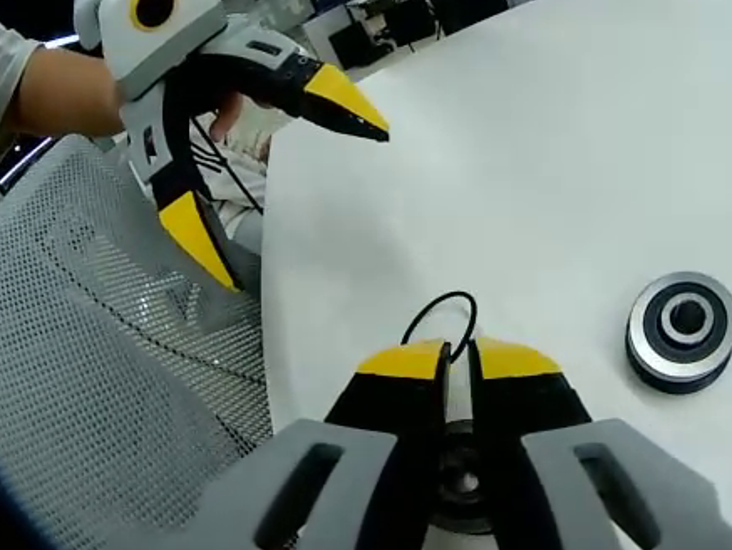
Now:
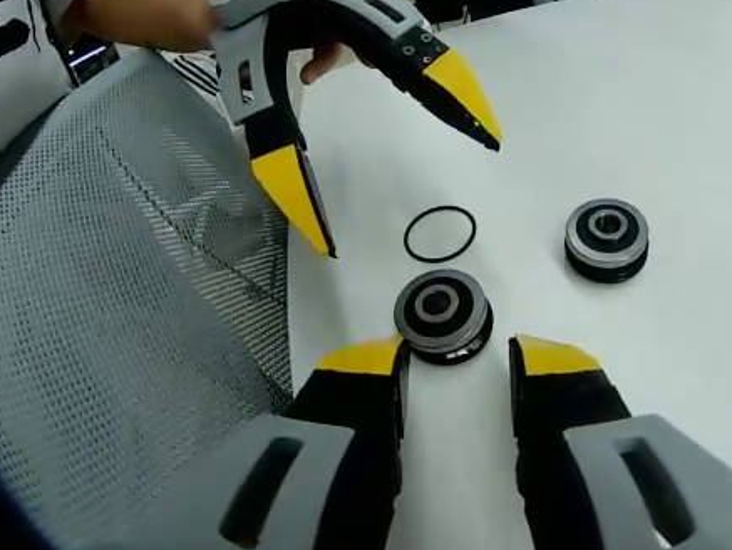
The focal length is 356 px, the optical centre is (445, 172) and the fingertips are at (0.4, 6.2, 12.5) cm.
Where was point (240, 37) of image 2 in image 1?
[143, 106]
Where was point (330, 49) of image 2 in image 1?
[230, 102]
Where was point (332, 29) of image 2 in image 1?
[226, 82]
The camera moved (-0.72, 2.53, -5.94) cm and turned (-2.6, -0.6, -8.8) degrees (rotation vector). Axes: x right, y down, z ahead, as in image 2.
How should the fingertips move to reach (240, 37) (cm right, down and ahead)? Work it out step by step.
Match in image 1: (143, 106)
Lens distortion: too large to triangulate
Depth by eye: about 14.9 cm
Right of the camera: about -10.4 cm
Down from the camera: about -6.8 cm
Offset = (right, down, depth) - fingertips = (-10.4, -6.8, 14.9) - (0.4, 6.2, 12.5) = (-10.8, -13.0, 2.4) cm
Between the fingers? no
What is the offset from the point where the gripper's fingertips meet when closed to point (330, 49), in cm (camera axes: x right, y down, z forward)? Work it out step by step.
Match in image 1: (230, 102)
Lens distortion: too large to triangulate
Depth by eye: about 20.2 cm
Right of the camera: about -7.1 cm
Down from the camera: about -7.6 cm
Offset = (right, down, depth) - fingertips = (-7.1, -7.6, 20.2) - (0.4, 6.2, 12.5) = (-7.5, -13.8, 7.7) cm
Between the fingers? no
